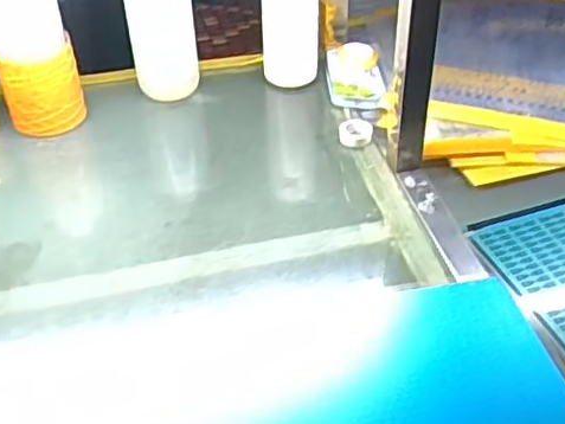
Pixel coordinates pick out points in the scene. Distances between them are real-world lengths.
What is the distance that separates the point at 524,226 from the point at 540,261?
0.045 m

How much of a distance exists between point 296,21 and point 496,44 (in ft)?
0.892

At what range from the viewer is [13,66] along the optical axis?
2.376 feet

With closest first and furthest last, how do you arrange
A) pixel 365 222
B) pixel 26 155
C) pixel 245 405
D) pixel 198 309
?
pixel 245 405 < pixel 198 309 < pixel 365 222 < pixel 26 155

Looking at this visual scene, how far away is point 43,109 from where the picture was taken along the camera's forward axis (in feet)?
2.479

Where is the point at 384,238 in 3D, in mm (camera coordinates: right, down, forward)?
(94, 25, 649)

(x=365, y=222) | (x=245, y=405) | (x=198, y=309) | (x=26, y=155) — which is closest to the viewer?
(x=245, y=405)

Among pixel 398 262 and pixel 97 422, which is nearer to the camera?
pixel 97 422

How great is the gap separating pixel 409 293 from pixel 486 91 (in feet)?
1.061

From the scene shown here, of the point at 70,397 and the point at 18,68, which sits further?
the point at 18,68

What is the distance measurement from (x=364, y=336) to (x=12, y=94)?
45.5cm

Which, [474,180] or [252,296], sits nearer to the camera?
[252,296]

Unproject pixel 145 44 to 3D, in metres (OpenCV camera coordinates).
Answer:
(-0.153, -0.187, 0.798)

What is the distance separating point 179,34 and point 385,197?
0.302 meters

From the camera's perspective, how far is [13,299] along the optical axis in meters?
0.610

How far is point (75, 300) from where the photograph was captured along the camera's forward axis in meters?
0.607

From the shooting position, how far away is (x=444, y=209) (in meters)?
0.678

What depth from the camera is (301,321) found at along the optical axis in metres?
0.580

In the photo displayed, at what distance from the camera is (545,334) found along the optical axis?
1.832ft

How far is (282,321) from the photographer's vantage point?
58.1 centimetres

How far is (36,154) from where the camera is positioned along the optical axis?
79.1 centimetres

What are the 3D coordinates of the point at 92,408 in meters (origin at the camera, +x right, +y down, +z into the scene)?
(-0.141, 0.146, 0.532)

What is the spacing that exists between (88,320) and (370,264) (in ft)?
0.799
